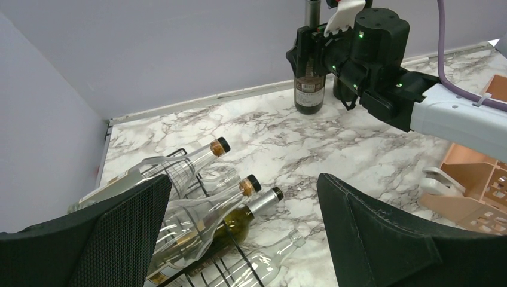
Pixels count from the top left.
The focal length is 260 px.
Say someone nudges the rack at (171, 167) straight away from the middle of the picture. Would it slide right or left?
Left.

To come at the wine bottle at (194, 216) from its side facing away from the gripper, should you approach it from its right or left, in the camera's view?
Left.

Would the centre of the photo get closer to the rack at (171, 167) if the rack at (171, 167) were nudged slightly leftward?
No.

